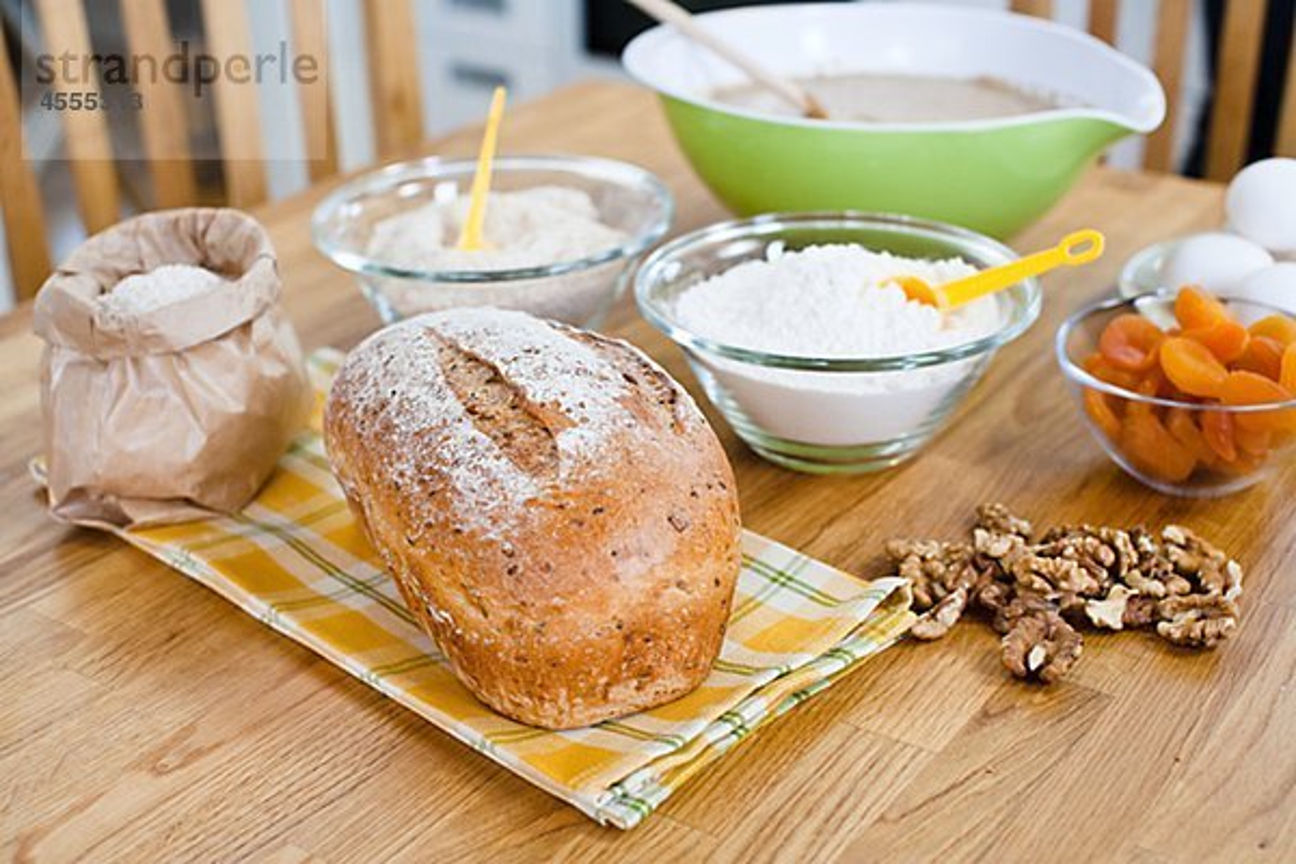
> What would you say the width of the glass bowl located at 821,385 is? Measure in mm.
168 millimetres
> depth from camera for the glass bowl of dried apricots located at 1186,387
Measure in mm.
1084 millimetres
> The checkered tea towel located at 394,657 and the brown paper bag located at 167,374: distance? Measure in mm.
182 millimetres
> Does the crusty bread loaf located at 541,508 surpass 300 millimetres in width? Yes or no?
no
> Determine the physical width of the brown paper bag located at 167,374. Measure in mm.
131 millimetres
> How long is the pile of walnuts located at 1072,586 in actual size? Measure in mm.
153 millimetres
